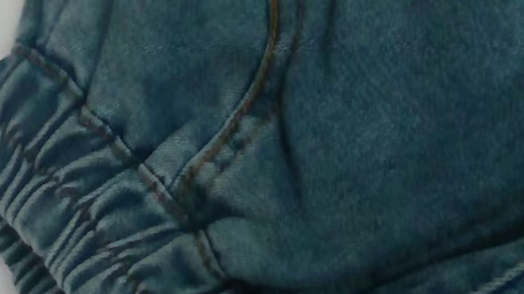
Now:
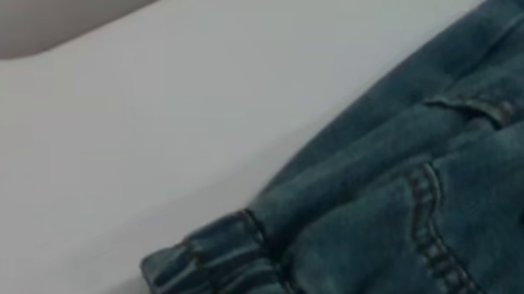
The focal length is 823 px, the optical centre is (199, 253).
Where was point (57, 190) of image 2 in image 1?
out of view
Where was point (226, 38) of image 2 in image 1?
out of view
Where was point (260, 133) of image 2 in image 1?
out of view
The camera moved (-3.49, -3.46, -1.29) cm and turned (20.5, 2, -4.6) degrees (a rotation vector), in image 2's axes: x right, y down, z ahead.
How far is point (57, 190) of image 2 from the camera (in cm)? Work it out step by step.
In image 1: out of view, so can't triangulate
Estimated depth ≈ 31.0 cm
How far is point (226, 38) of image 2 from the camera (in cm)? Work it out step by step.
In image 1: out of view, so can't triangulate
Estimated depth ≈ 33.6 cm
